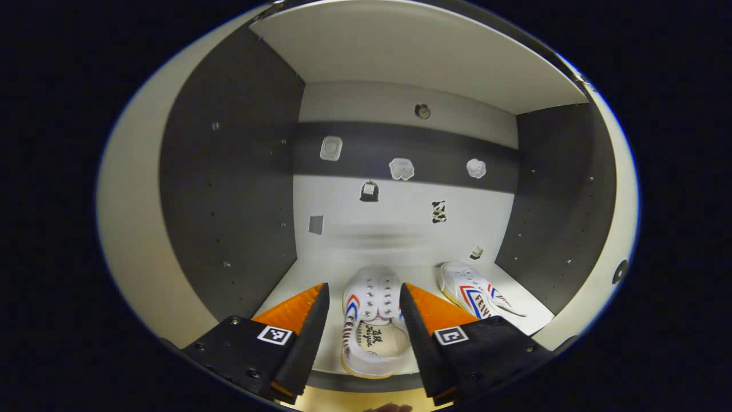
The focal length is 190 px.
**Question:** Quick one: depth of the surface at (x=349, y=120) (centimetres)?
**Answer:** That's 28.4 centimetres.

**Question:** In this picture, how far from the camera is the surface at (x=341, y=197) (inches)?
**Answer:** It's roughly 12.6 inches from the lens.

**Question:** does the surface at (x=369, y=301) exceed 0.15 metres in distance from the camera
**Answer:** Yes

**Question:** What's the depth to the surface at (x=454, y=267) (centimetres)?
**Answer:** Maybe 29.3 centimetres.

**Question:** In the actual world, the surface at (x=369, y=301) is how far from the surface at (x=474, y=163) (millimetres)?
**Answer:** About 320 millimetres, straight-line.

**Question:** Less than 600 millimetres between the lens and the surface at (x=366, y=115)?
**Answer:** Yes

